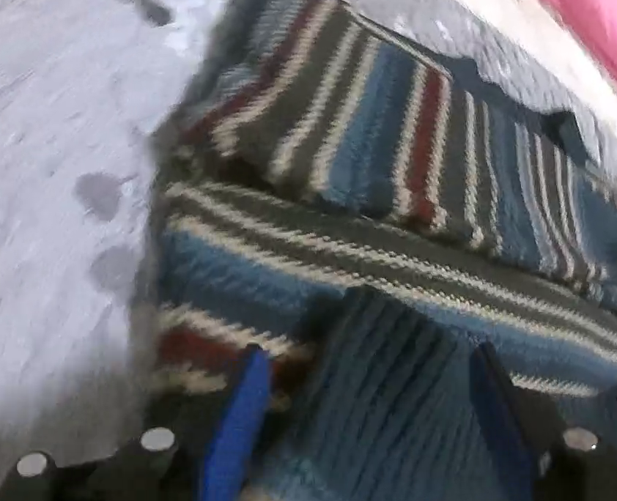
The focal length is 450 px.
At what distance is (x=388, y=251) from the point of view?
0.733 ft

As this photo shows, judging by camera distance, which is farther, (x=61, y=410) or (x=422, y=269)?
(x=422, y=269)

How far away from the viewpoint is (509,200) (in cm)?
28.1

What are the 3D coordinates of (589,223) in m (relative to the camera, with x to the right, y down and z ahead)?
(0.242, -0.024, 0.334)

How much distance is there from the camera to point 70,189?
0.16 meters

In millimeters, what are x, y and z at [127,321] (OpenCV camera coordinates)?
(-68, 26, 156)

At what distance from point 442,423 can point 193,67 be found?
0.731 ft

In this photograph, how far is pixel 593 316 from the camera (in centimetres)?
29.7

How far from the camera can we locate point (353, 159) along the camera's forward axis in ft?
0.76

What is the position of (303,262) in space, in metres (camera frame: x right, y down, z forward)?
(-0.002, 0.005, 0.196)

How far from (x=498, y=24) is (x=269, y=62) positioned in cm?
38.4

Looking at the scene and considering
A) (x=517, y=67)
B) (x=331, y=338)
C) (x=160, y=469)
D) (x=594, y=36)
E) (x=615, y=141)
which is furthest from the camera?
(x=594, y=36)

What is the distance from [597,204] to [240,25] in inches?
13.49

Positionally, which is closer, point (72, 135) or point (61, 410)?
point (61, 410)

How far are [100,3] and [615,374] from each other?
0.43 meters

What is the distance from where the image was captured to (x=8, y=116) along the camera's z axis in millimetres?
146

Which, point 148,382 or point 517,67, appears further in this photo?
point 517,67

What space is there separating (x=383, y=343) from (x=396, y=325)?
0.01 m

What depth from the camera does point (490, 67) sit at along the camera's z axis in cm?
40.5

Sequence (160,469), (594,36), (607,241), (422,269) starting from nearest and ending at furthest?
(160,469)
(422,269)
(607,241)
(594,36)

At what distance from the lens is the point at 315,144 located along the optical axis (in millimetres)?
224

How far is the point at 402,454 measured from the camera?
6.27 inches

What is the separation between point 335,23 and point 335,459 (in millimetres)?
263
